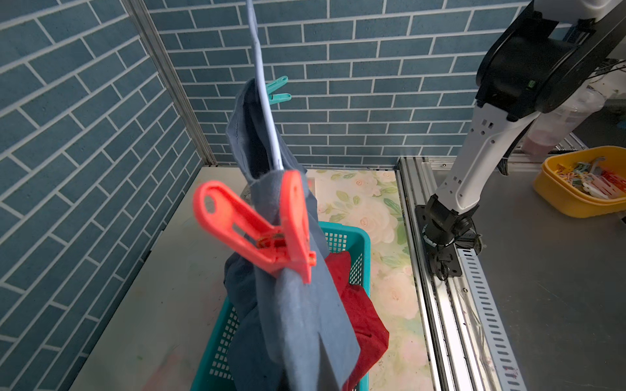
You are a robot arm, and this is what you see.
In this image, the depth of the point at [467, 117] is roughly 0.648 metres.
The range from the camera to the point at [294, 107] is 0.681 metres.
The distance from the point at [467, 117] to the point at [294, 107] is 0.519 metres.
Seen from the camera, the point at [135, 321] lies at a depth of 0.500 metres.
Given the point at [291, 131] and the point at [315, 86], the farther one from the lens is the point at [291, 131].
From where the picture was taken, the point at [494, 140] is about 0.315 metres away.
